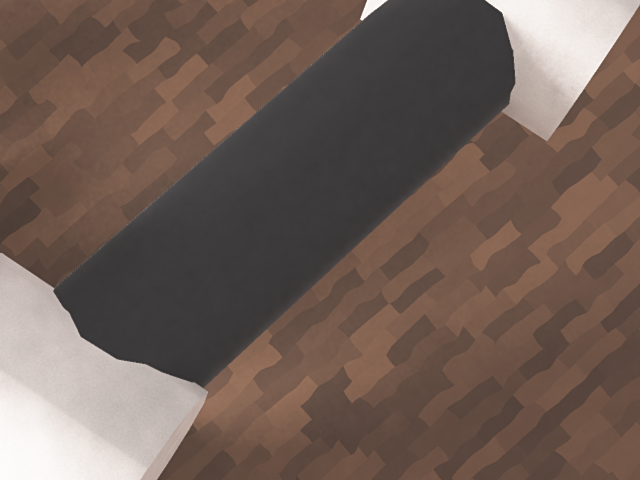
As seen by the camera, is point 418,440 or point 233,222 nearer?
point 233,222

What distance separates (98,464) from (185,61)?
1.540ft

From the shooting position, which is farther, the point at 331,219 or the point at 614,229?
the point at 614,229

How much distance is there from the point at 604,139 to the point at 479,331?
0.15m

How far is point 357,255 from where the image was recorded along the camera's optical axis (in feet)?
3.83

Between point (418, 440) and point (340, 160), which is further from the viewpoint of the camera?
point (418, 440)

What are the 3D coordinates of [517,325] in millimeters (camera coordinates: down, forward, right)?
(56, 1165, 130)

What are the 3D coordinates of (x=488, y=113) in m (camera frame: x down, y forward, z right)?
(-0.064, 0.897, 0.086)

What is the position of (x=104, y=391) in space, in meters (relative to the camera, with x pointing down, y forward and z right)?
(0.067, 0.779, -0.095)

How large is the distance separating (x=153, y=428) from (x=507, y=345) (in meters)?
0.43

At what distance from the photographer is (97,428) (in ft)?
2.53

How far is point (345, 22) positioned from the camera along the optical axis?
1188 millimetres

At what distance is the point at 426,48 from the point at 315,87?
0.06 meters

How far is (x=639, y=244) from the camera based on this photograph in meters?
1.17

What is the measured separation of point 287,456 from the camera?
1.15m

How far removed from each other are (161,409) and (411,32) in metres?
0.23

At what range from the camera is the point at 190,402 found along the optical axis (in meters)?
0.80

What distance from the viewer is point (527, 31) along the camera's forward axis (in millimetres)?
883

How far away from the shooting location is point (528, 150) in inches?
46.44

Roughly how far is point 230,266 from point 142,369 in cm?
6.4

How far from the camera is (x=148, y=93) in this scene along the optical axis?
118.0 cm
